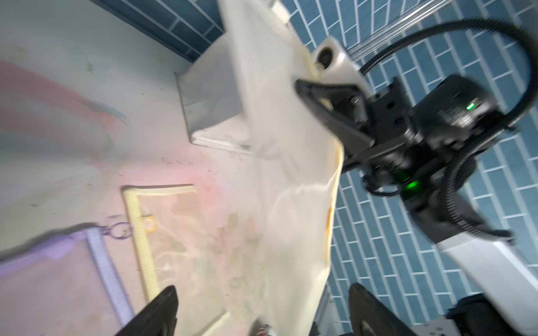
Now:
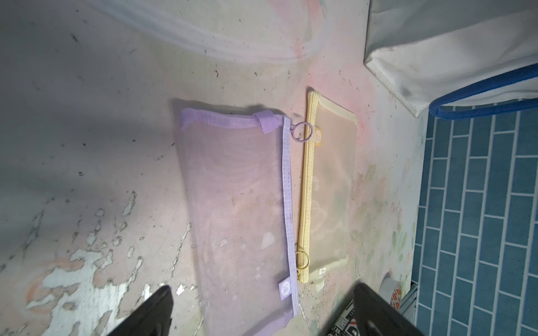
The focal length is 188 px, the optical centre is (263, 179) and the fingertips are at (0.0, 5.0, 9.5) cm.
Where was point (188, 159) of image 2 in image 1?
out of view
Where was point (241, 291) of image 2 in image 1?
out of view
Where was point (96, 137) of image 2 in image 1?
out of view
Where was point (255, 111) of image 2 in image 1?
[37, 244]
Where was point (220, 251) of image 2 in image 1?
out of view
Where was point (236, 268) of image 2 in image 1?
out of view
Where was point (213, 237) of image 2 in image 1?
out of view
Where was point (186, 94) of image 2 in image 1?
out of view
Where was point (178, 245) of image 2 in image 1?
out of view
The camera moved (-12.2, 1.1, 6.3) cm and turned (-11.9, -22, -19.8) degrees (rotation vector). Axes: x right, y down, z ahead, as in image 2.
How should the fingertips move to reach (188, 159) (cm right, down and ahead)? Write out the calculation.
Match in image 1: out of view, so can't triangulate
Depth: about 15.2 cm
Right of the camera = (x - centre x) * depth / focal length = (188 - 263) * 15.2 / 188 = -6.1 cm
Down from the camera = (y - centre y) * depth / focal length = (159 - 179) * 15.2 / 188 = -1.6 cm
From the fingertips = (right, down, depth) - fingertips = (-6.1, -1.6, 15.2) - (0.0, 5.0, 9.5) = (-6.1, -6.6, 5.7) cm
Between the fingers? no
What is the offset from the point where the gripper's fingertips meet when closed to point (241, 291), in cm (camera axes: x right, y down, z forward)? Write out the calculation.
Match in image 1: out of view, so can't triangulate
Depth: about 19.4 cm
Right of the camera: about -2.2 cm
Down from the camera: about 10.7 cm
From the fingertips = (right, down, depth) - fingertips = (-2.2, 10.7, 19.4) - (0.0, 5.0, 9.5) = (-2.2, 5.7, 9.9) cm
Between the fingers? no
